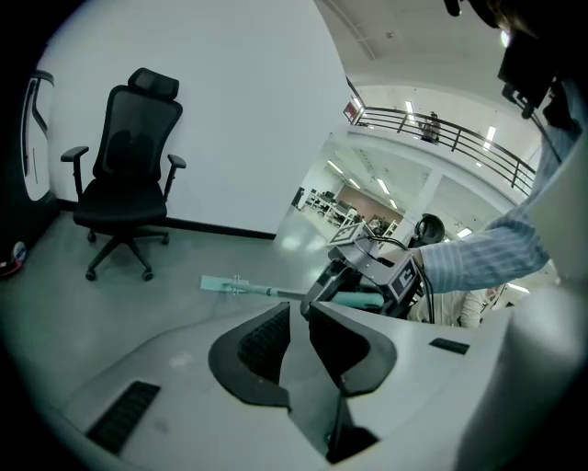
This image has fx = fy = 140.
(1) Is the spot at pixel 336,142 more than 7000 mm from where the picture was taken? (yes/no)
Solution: no
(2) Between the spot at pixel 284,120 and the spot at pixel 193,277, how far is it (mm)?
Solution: 1470 mm
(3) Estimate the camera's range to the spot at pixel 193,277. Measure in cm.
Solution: 81.8 cm
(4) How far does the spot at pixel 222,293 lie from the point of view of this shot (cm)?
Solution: 85.5 cm
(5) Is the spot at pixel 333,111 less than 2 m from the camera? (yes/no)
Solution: yes
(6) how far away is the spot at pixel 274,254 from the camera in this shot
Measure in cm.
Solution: 163.1 cm
